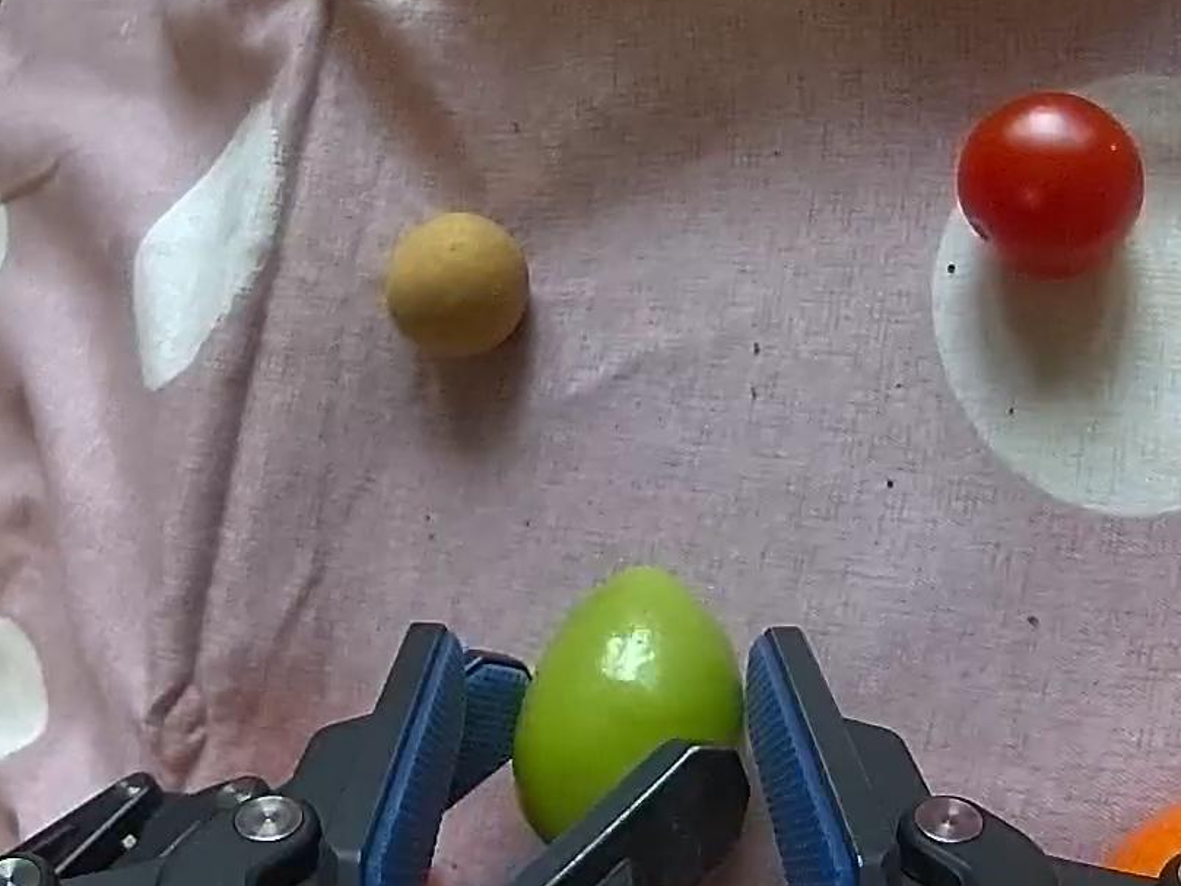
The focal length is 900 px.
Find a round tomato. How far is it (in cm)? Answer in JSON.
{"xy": [1050, 172], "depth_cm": 11.3}
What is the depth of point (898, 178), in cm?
14.4
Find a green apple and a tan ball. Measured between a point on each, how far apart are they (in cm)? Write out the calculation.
Green apple: pixel (637, 667), depth ≈ 12.1 cm
Tan ball: pixel (459, 279), depth ≈ 15.7 cm
Difference in the image plane ≈ 6.6 cm
Depth difference = 15.7 − 12.1 = 3.6 cm
Straight-line distance = √(difference in the image plane² + depth difference²) = √(6.6² + 3.6²) = 7.5 cm
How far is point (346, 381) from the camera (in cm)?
17.4
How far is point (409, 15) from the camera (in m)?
0.17
